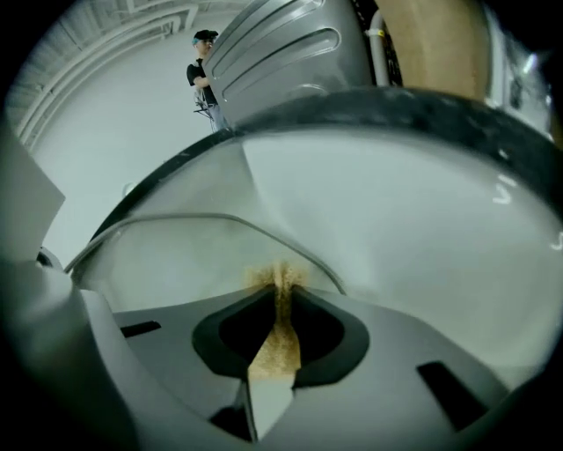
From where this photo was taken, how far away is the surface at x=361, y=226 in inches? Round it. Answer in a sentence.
From the lens, the surface at x=361, y=226 is about 3 inches away.
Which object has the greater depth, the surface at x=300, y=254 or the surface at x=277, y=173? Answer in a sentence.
Between the surface at x=300, y=254 and the surface at x=277, y=173, the one lying at greater depth is the surface at x=300, y=254.
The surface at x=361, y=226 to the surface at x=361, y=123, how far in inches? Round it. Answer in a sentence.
The distance of the surface at x=361, y=226 from the surface at x=361, y=123 is about 2 inches.
